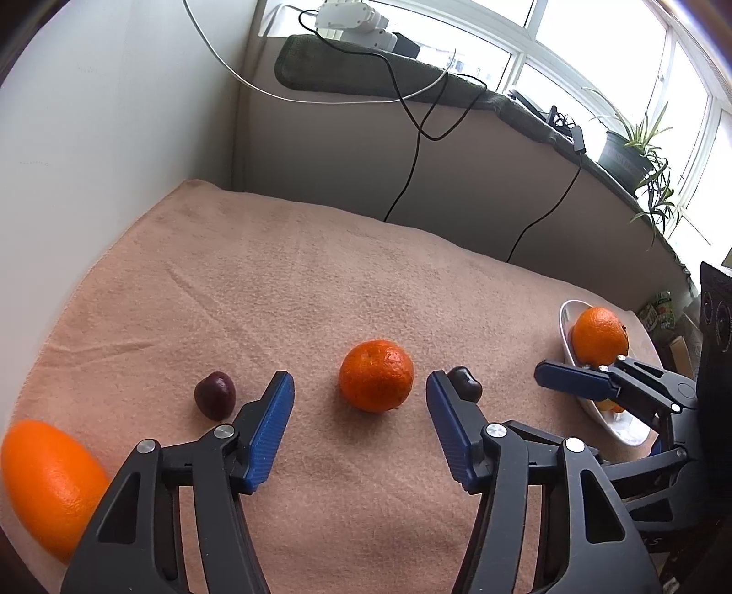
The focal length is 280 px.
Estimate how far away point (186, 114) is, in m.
0.202
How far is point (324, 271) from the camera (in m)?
0.214
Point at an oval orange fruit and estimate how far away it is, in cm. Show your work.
Pixel: (377, 372)
Opposite edges: (339, 376), (413, 376)
Size in pixels = 413 − 339 = 74 px
Actual size ≈ 3.8 cm
Distance from the camera = focal length × actual size / size in pixels = 280 × 3.8 / 74 = 14.4 cm
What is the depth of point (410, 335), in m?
0.195
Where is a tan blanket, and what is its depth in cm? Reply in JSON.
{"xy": [245, 285], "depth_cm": 18.5}
